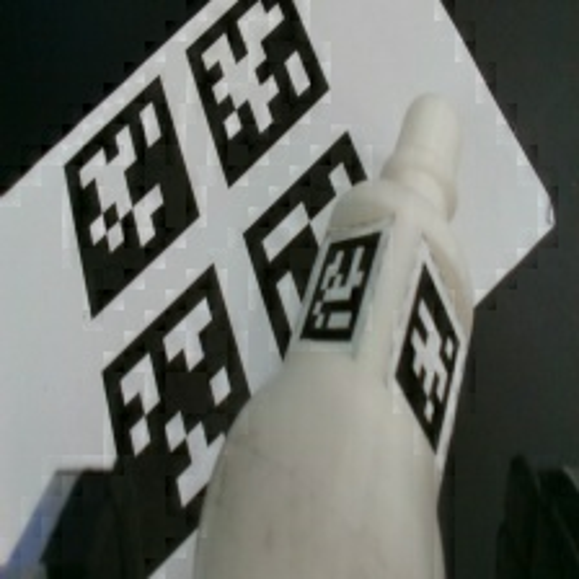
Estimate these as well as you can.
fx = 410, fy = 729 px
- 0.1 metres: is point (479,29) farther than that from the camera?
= yes
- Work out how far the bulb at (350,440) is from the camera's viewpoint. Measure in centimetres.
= 8.5
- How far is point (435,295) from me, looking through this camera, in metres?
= 0.105
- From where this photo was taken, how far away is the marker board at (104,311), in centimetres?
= 16.3
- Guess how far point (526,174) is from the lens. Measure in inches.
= 5.9
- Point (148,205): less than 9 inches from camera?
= yes
